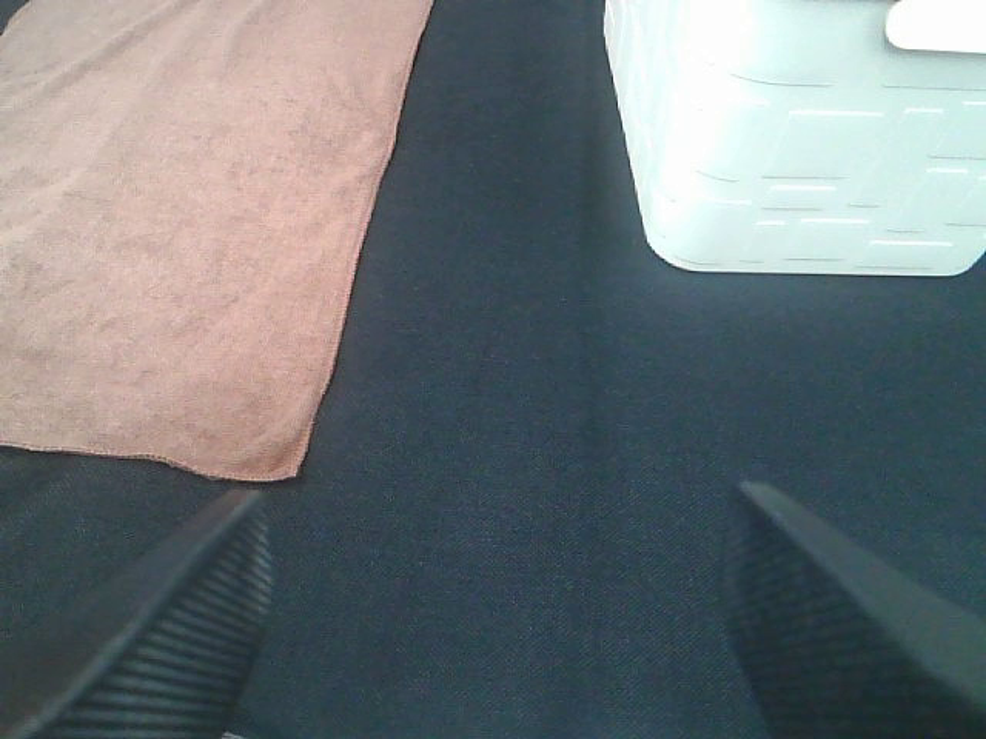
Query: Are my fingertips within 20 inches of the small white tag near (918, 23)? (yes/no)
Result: yes
